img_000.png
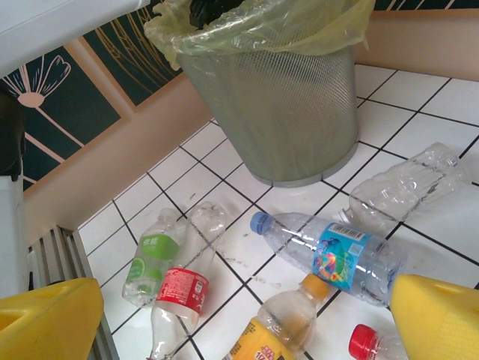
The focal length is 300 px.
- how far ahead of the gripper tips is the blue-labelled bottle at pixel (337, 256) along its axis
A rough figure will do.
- Depth-wise, along the approach, the blue-labelled bottle at pixel (337, 256) lies in front of the fingers by 18 cm.
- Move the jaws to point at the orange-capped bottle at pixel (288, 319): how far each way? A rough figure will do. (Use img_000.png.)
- You point straight at the orange-capped bottle at pixel (288, 319) after moving 5 cm to the right and 19 cm down.
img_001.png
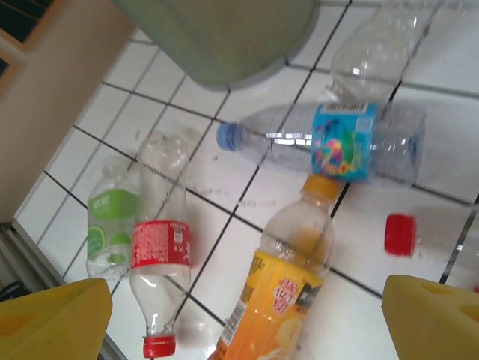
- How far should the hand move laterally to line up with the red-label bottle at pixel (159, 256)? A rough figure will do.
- Seen from the wrist camera, the red-label bottle at pixel (159, 256) is offset from the fingertips by 8 cm to the left.
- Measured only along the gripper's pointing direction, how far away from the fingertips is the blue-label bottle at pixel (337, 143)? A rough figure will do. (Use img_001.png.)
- Along where the gripper points, the separation between its tips and the blue-label bottle at pixel (337, 143) is 16 cm.
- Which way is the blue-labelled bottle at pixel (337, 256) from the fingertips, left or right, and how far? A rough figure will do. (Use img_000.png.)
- Lining my fingers up with the blue-labelled bottle at pixel (337, 256) takes a sideways move of 10 cm to the right.
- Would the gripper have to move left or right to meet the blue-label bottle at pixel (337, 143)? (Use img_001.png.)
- To reach the blue-label bottle at pixel (337, 143), the hand has to go right.
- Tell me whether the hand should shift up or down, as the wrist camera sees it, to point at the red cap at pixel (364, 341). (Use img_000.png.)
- From the wrist cam's viewpoint, getting the tool on the red cap at pixel (364, 341) means going down.
